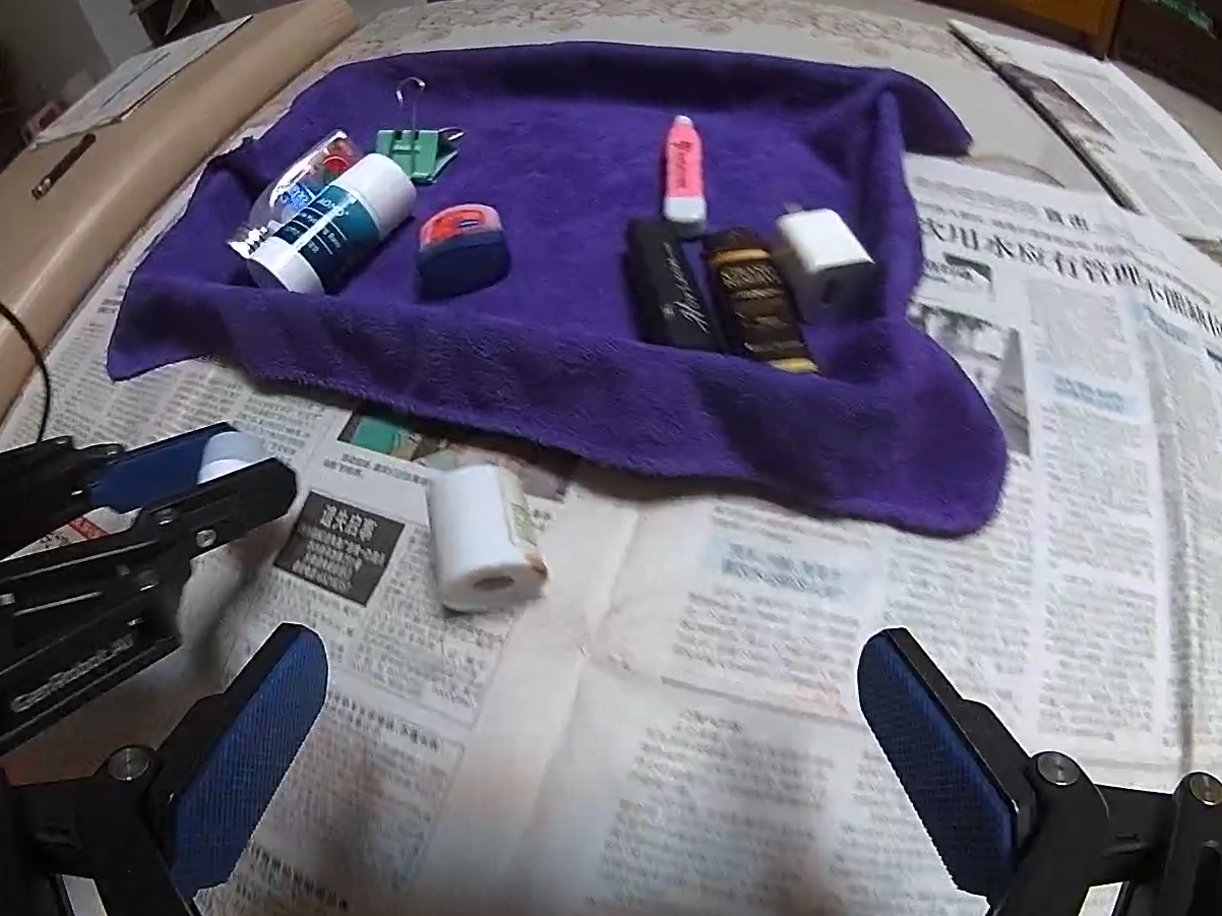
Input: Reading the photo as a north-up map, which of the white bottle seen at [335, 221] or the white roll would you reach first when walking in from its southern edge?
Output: the white roll
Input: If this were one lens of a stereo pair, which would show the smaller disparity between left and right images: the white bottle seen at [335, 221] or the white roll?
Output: the white bottle
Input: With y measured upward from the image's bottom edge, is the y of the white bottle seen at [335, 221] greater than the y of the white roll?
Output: yes
